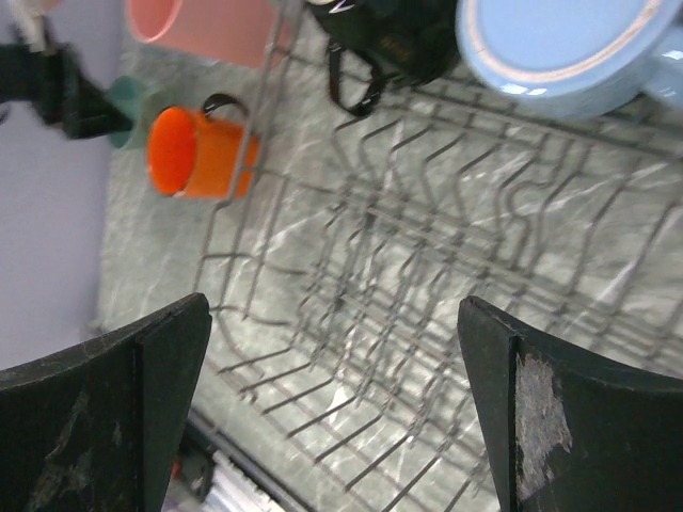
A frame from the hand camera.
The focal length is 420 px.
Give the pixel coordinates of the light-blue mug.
(x=561, y=49)
